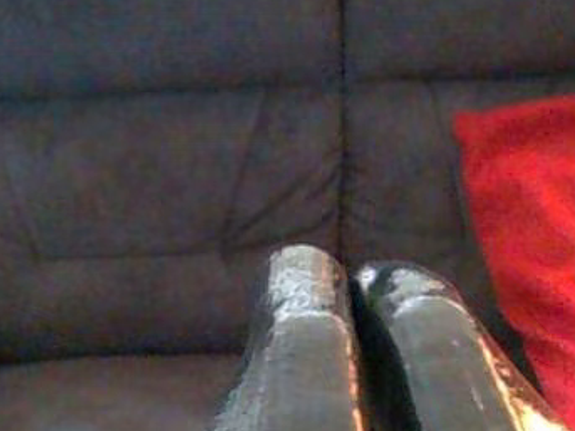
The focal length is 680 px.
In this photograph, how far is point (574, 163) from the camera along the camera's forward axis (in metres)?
0.71

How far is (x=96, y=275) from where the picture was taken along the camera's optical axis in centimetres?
78.8

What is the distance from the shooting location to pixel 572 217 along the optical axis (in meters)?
0.66

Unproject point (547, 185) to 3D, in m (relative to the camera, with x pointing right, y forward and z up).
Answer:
(0.261, 0.693, 0.030)

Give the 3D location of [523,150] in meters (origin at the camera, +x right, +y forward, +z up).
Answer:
(0.250, 0.730, 0.068)

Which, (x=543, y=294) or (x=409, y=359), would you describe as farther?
(x=543, y=294)

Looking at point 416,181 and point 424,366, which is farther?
point 416,181

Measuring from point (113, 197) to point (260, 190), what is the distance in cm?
17.1

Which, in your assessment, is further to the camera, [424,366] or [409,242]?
[409,242]

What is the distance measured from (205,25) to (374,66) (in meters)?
0.20

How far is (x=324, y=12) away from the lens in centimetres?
77.6

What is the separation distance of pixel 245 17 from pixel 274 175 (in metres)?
0.17

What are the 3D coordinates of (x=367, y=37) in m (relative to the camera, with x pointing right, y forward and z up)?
(0.091, 0.786, 0.200)

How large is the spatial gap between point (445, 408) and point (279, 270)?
31mm

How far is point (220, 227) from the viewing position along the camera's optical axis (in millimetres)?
787

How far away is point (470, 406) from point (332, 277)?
0.03 m

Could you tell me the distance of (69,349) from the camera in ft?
2.62

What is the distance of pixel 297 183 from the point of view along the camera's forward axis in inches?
31.24

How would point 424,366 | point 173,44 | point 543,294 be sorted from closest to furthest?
point 424,366, point 543,294, point 173,44

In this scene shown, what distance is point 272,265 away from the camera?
3.55 inches

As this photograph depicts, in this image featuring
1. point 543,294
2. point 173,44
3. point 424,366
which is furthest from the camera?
point 173,44

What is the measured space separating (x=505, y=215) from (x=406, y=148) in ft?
0.47

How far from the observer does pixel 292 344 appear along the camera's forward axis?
67 mm
